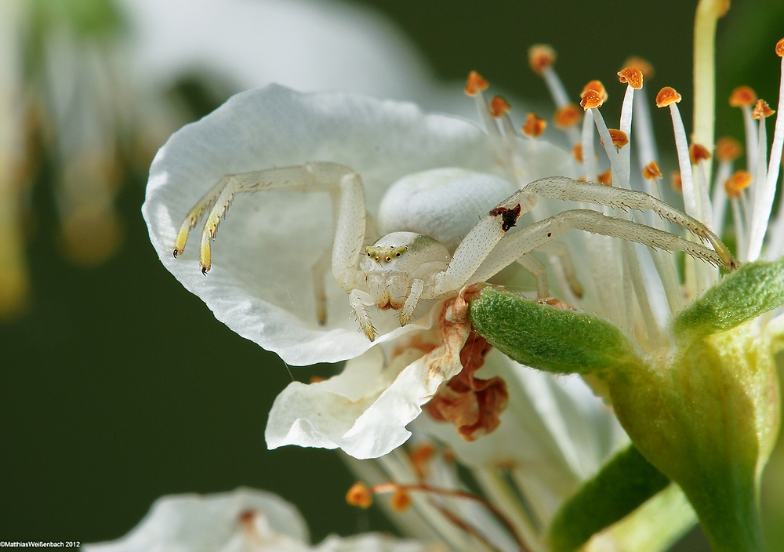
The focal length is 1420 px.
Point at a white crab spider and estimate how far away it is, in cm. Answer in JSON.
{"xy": [417, 237], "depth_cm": 3.8}
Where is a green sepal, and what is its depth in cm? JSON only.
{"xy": [549, 335], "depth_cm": 3.3}
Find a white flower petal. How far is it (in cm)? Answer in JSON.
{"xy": [292, 220], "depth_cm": 4.0}
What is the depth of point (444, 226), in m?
0.038
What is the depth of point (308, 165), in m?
0.038
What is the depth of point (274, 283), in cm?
3.8
